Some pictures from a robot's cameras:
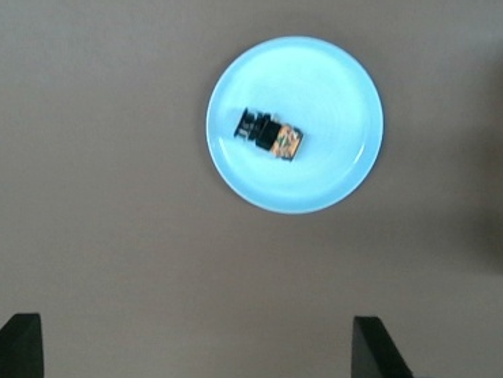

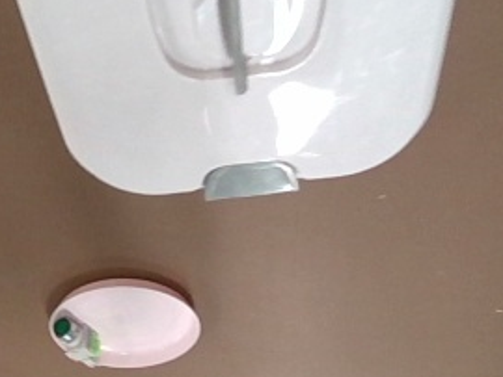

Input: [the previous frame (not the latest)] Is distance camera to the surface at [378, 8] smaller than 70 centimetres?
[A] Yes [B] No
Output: A
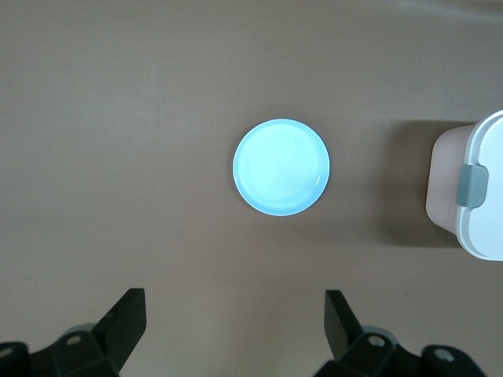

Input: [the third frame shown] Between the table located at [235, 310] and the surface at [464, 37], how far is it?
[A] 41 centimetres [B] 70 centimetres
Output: B
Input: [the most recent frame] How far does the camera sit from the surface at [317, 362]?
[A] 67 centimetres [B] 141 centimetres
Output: A
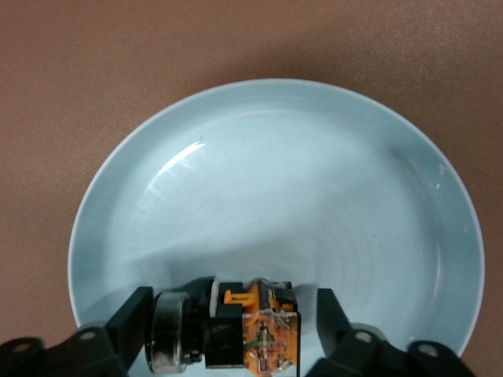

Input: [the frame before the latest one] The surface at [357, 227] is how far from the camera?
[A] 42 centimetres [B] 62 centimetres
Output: B
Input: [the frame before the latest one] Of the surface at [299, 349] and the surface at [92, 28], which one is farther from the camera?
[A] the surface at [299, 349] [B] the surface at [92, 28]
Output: A
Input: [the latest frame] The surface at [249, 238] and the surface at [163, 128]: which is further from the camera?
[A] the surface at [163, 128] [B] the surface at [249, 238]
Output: B
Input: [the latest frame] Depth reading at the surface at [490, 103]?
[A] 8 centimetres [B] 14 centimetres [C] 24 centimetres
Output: B
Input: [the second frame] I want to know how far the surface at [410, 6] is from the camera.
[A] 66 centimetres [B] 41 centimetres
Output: B
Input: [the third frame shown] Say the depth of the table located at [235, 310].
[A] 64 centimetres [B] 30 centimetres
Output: A
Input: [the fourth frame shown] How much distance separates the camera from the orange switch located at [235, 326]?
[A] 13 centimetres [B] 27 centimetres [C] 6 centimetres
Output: A
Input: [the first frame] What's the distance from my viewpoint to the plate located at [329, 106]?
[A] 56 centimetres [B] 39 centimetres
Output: A
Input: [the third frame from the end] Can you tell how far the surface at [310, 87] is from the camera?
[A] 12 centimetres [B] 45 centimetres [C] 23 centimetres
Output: B
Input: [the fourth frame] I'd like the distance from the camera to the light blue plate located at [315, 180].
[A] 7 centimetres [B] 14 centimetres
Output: B
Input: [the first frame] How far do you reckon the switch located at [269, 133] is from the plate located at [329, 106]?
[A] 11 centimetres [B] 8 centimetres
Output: B
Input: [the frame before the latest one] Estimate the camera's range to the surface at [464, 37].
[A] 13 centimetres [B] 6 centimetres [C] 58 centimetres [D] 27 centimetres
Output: C
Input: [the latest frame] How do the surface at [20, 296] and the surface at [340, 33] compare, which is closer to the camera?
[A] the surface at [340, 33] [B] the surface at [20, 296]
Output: A
